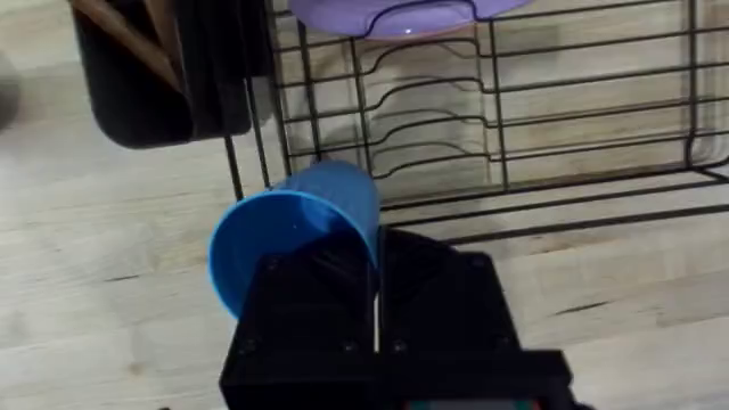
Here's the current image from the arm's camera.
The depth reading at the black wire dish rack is 35 cm.
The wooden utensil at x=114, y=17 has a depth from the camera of 22 cm.
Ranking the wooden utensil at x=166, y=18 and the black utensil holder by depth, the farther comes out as the black utensil holder.
